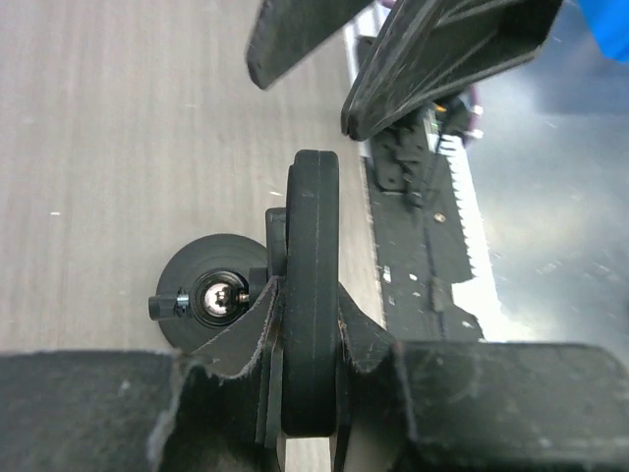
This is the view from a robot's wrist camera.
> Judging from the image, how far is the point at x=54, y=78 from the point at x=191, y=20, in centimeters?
The point at x=54, y=78 and the point at x=191, y=20 are 15.3 cm apart.
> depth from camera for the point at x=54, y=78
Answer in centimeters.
The depth at the point at x=54, y=78 is 36.6 cm.
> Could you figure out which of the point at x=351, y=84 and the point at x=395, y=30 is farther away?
Depth comparison of the point at x=351, y=84 and the point at x=395, y=30: the farther is the point at x=351, y=84.
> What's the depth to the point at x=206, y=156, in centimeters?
The camera is separated from the point at x=206, y=156 by 37.9 cm.
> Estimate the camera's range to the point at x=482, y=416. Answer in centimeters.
The point at x=482, y=416 sits 3.0 cm from the camera.
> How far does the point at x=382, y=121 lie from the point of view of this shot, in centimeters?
Seen from the camera, the point at x=382, y=121 lies at a depth of 11.6 cm.
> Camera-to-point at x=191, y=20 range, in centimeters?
The depth at the point at x=191, y=20 is 42.1 cm.
